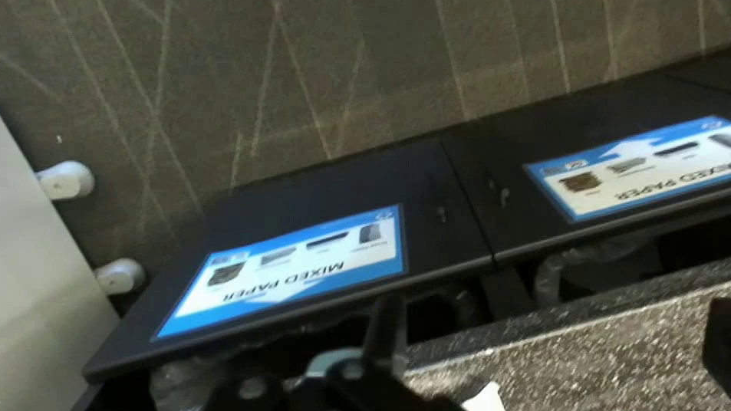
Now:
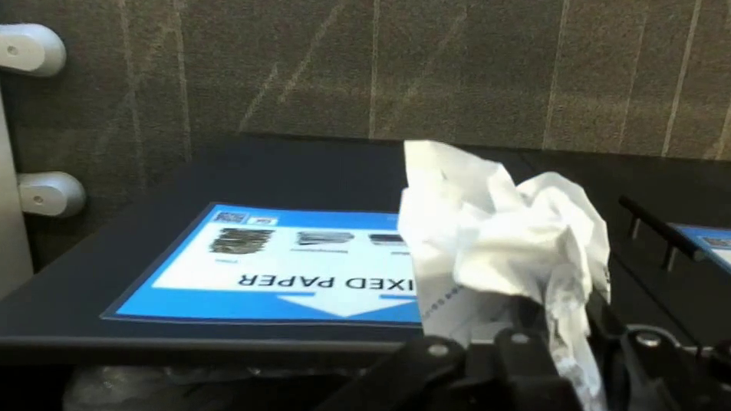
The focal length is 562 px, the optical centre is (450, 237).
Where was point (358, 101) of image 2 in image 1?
[309, 135]
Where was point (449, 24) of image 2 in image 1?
[355, 52]
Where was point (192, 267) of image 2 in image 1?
[197, 298]
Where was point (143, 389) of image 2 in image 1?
[193, 373]
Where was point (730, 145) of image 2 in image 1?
[622, 63]
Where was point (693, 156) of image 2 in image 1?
[594, 84]
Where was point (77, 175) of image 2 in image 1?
[133, 257]
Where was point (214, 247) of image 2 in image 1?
[210, 283]
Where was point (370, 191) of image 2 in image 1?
[311, 209]
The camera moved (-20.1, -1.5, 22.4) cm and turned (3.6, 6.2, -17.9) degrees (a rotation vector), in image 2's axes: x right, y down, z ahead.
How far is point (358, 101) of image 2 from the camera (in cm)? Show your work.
Match in image 1: (309, 135)
Lens distortion: small
Corrected for the turn = (309, 135) rotated by (-3.6, -6.2, 17.9) degrees = (279, 120)
Shift in x = 279 - 358 = -79 px
Pixels from centre = 279 - 450 = -171 px
Depth = (focal length × move right - pixels from centre × move ahead) / shift = (562 × (-20.1) - (-171) × 22.4) / (-79) = (-11296.2 - (-3830.4)) / (-79) = -7465.8 / (-79) = 94.5 cm
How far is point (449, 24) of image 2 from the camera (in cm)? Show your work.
Match in image 1: (355, 52)
Lens distortion: small
Corrected for the turn = (355, 52) rotated by (-3.6, -6.2, 17.9) degrees = (351, 57)
Shift in x = 351 - 449 = -98 px
Pixels from centre = 351 - 450 = -99 px
Depth = (focal length × move right - pixels from centre × move ahead) / shift = (562 × (-20.1) - (-99) × 22.4) / (-98) = (-11296.2 - (-2217.6)) / (-98) = -9078.6 / (-98) = 92.6 cm
